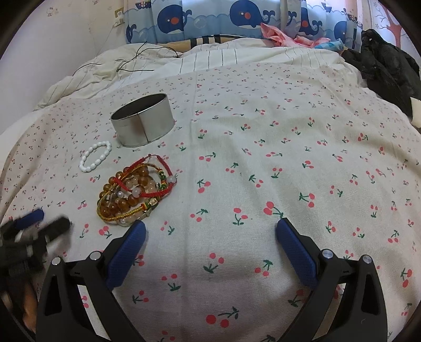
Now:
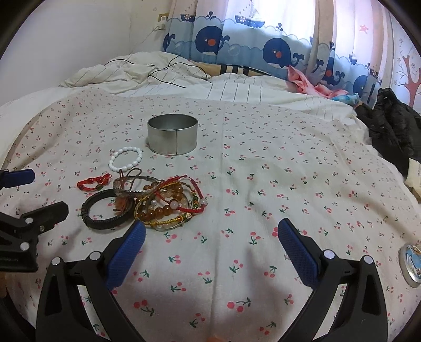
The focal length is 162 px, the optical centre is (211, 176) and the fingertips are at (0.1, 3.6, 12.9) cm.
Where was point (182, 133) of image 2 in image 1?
[150, 113]
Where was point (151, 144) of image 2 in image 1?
[118, 133]
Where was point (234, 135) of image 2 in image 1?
[207, 98]
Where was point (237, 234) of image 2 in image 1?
[214, 213]
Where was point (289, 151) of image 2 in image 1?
[273, 99]
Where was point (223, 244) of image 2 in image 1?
[195, 233]
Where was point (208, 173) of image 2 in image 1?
[176, 145]
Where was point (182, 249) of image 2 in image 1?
[147, 246]
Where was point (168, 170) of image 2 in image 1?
[134, 155]
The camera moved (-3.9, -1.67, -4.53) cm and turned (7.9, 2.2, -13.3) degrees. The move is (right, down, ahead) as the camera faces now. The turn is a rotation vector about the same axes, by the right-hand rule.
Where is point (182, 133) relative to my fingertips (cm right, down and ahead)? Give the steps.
Same point in image 1: (150, 113)
Lens distortion: too large to triangulate
Depth by eye ~ 26.9 cm
Right of the camera ~ -4.9 cm
Down from the camera ~ -7.4 cm
From the fingertips = (right, down, depth) - fingertips = (-4.9, -7.4, 26.9) - (0.1, 3.6, 12.9) = (-5.0, -11.0, 14.0) cm
Between the fingers? no
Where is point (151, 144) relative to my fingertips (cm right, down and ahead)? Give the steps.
Same point in image 1: (118, 133)
Lens distortion: too large to triangulate
Depth by eye ~ 28.7 cm
Right of the camera ~ -11.3 cm
Down from the camera ~ -6.0 cm
From the fingertips = (right, down, depth) - fingertips = (-11.3, -6.0, 28.7) - (0.1, 3.6, 12.9) = (-11.4, -9.6, 15.8) cm
Between the fingers? no
